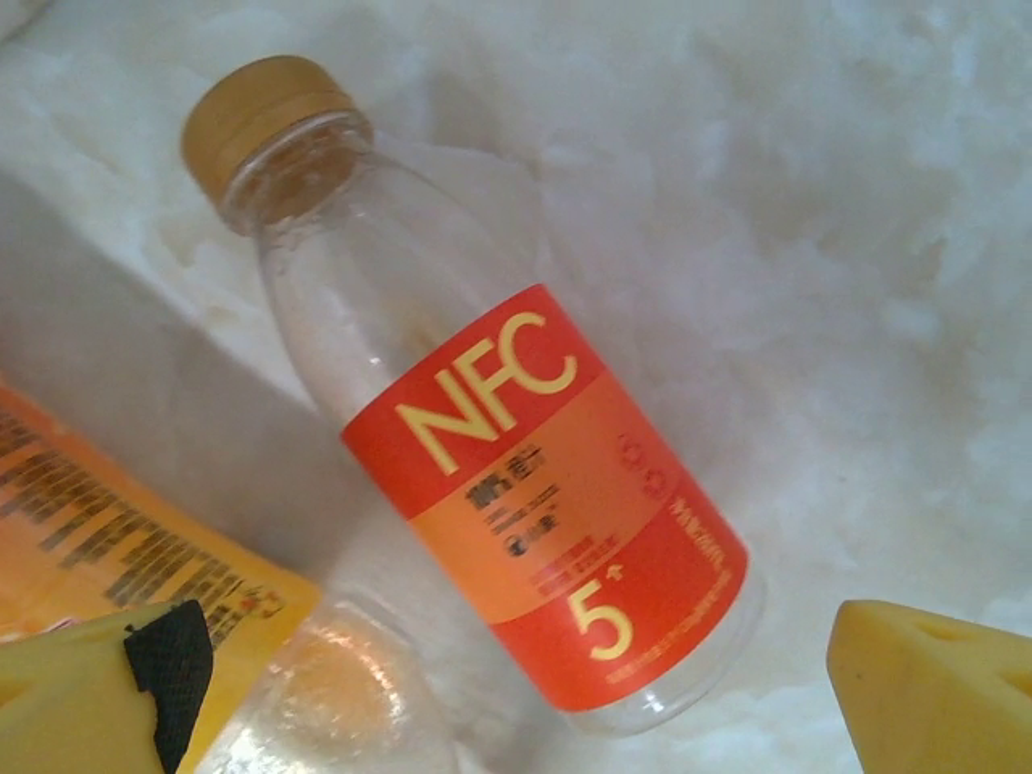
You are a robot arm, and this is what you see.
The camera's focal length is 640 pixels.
The vector from the gold-brown cap @ <270, 95> to the orange-label bottle @ <513, 452> has a length of 9 cm.
To grasp the orange-label bottle @ <513, 452>, the gripper must open about 5 cm.
From the look of it, the orange-label bottle @ <513, 452> is 12 cm from the camera.
The estimated length of the orange-label bottle @ <513, 452> is 7 cm.
The z-distance from the camera to the gold-brown cap @ <270, 95> is 13 cm.
